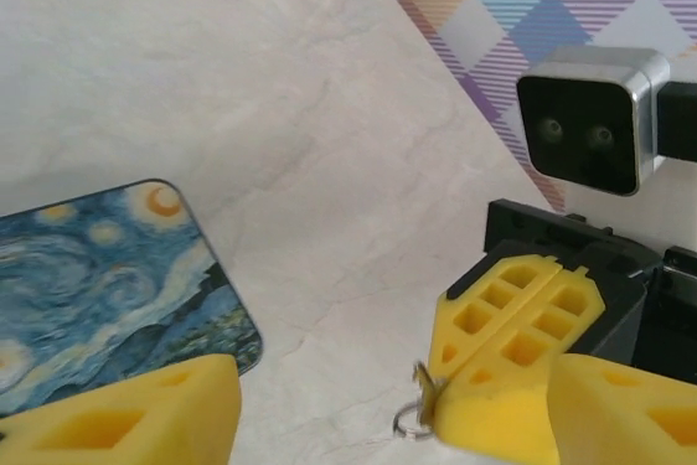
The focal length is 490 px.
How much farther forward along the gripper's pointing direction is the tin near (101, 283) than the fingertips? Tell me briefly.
Around 13.7 centimeters forward.

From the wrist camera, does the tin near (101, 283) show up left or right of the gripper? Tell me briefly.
Left, judging by the image.

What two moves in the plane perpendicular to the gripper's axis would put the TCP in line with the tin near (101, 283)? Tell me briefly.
You'd move 14.9 centimeters left and 7.7 centimeters down.

